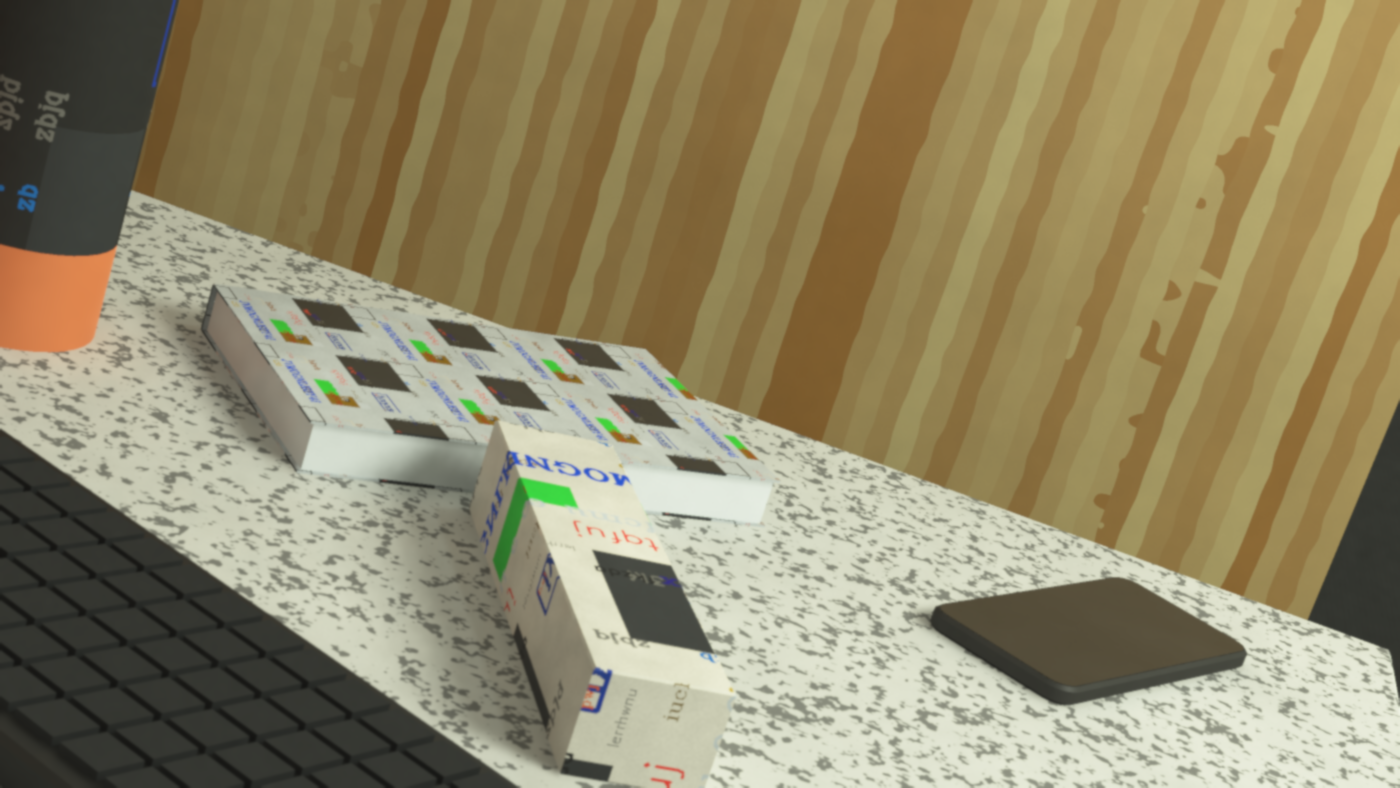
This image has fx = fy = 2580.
Query: How much more depth does the book at column 454, row 393 have than the box at column 598, row 613? Tell me briefly.
Result: It's 206 mm deeper.
Query: As seen in the photo, which lies farther from the camera: the phone at column 1087, row 639 or the surface at column 1238, row 7? Tell me briefly.
Result: The surface at column 1238, row 7.
Query: Compare the depth of the surface at column 1275, row 237 and the surface at column 213, row 318. Which is farther? Tell me briefly.
Result: The surface at column 1275, row 237.
Query: I'd like to know which is nearer the camera: the surface at column 918, row 129 or the surface at column 592, row 375. Tell me briefly.
Result: Going with the surface at column 592, row 375.
